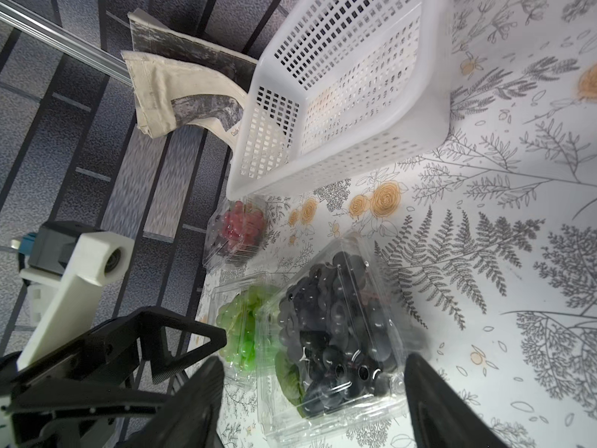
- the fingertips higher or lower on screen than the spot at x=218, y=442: Higher.
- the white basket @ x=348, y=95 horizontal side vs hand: Right.
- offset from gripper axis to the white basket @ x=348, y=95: Right 56 mm, up 82 mm.
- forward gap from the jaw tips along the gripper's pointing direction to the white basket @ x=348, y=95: 364 mm.
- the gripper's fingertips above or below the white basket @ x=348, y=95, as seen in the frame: Below.
